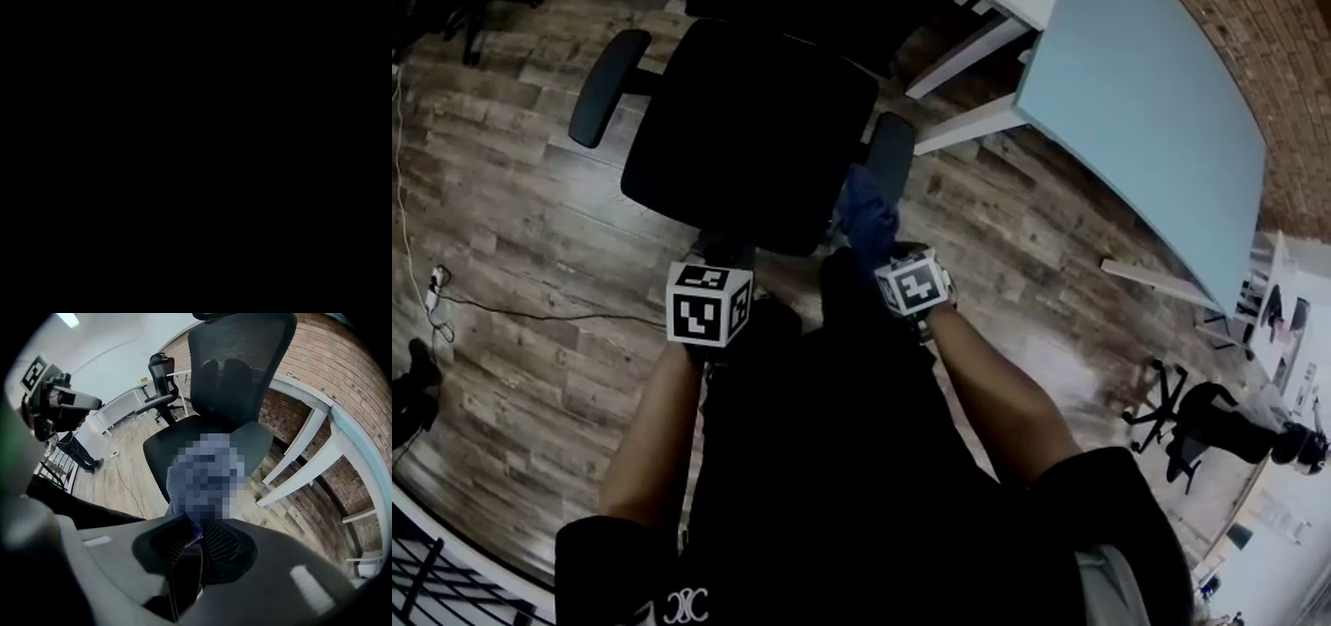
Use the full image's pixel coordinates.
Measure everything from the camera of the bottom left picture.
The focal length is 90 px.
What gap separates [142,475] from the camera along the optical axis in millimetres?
989

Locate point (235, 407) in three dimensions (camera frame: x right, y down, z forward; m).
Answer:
(0.158, -0.261, 0.332)

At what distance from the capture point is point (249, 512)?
642 mm

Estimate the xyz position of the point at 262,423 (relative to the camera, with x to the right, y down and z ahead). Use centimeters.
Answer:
(79.2, -56.3, 92.4)

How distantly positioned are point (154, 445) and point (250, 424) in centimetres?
48.3

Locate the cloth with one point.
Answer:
(179,486)

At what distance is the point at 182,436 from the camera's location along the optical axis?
495 mm

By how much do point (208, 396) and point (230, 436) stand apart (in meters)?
0.388

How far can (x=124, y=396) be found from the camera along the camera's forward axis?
1484 mm

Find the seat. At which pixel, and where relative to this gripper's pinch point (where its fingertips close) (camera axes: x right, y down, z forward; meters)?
(168, 446), offset (-0.143, -0.173, 0.361)

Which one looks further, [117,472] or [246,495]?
[117,472]

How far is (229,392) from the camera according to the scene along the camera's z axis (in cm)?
30.9

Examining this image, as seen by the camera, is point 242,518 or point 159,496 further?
point 159,496

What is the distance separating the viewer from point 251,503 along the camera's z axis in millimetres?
675

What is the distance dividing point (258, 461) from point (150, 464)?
459 mm

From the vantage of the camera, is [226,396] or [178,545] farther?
[226,396]

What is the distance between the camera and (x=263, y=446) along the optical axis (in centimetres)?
16.6

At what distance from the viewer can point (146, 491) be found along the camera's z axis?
87.5cm

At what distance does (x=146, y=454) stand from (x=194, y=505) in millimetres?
509
